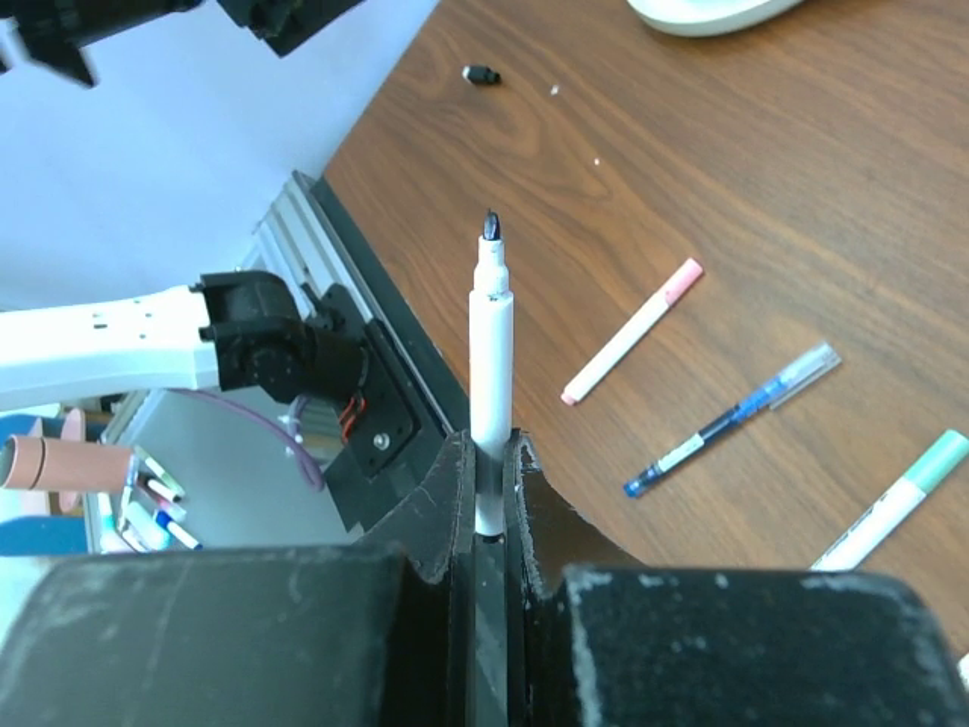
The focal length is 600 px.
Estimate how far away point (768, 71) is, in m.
0.373
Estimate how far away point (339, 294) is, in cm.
58.8
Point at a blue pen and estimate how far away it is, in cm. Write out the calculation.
Pixel: (819, 359)
Opposite edges: (630, 495), (833, 350)
Apparent size = √((833 − 630)² + (495 − 350)²) = 249 px
Real size ≈ 13.9 cm
Distance = focal length × real size ÷ apparent size = 600 × 13.9 ÷ 249 = 33.5 cm
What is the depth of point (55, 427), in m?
2.329
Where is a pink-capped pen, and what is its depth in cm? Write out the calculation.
Pixel: (660, 302)
Opposite edges: (564, 401), (698, 263)
Apparent size = √((698 − 564)² + (401 − 263)²) = 192 px
Real size ≈ 12.2 cm
Distance = focal length × real size ÷ apparent size = 600 × 12.2 ÷ 192 = 38.1 cm
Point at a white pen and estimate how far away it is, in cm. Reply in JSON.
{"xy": [492, 299], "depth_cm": 12.0}
